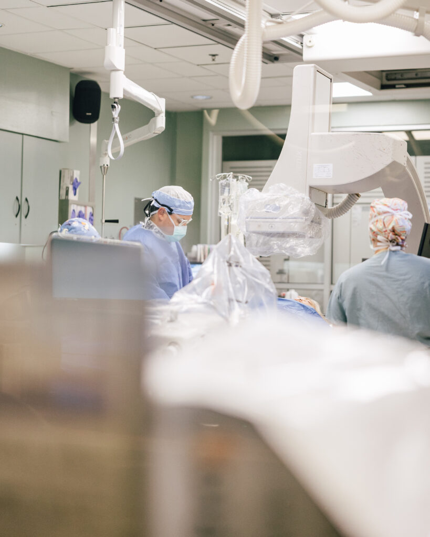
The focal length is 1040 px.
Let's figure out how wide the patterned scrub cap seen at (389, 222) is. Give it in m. 0.19 metres.
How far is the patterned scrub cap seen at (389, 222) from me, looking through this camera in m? 4.74 metres.
